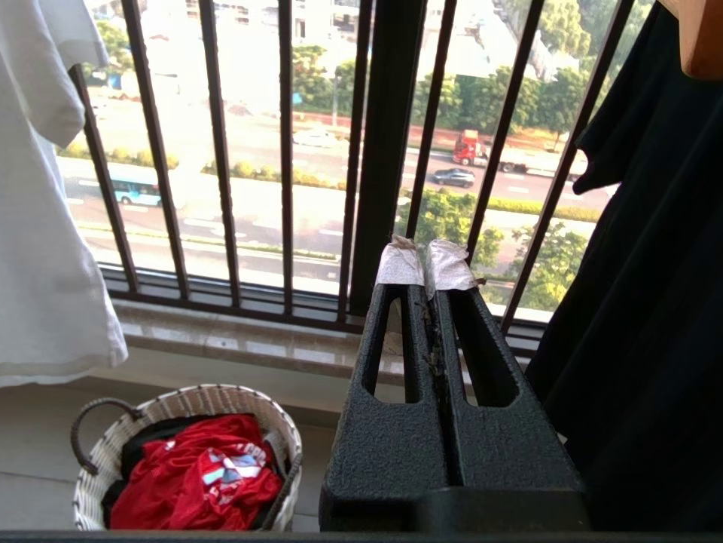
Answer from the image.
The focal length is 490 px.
the point at (291,47) distance from viewpoint: 837mm
camera-to-point at (223,85) distance: 899mm
closer one (the point at (352,292), the point at (707,406)): The point at (707,406)
extra depth of the point at (143,391) over the point at (189,400): 325mm
the point at (526,343) camera distance: 1128mm
the point at (143,391) ↔ the point at (707,406) distance: 1289mm
